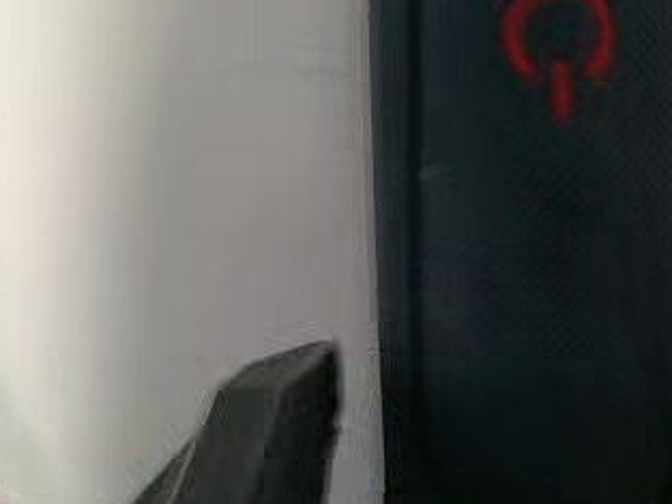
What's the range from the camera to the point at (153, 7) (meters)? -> 0.11
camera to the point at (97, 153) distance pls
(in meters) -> 0.12
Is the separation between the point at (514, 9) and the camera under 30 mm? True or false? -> False
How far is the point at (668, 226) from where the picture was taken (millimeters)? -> 77
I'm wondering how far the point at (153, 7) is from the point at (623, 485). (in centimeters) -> 8
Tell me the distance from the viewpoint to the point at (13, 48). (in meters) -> 0.12
